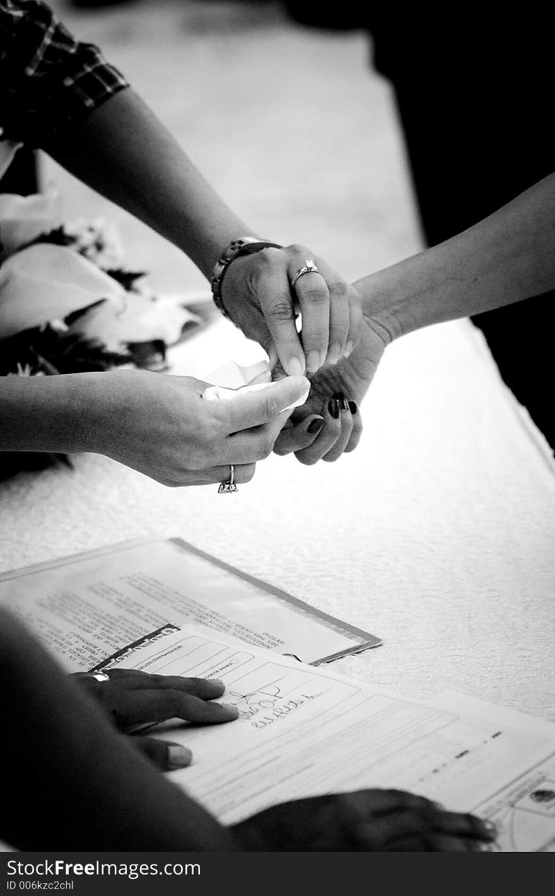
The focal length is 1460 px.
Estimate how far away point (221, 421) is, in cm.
93.0
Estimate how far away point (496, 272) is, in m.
1.138
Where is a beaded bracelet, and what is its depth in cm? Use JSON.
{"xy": [229, 257], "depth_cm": 114.0}
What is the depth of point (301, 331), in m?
1.058
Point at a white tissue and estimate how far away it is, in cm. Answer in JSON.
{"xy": [243, 382], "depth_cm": 104.1}
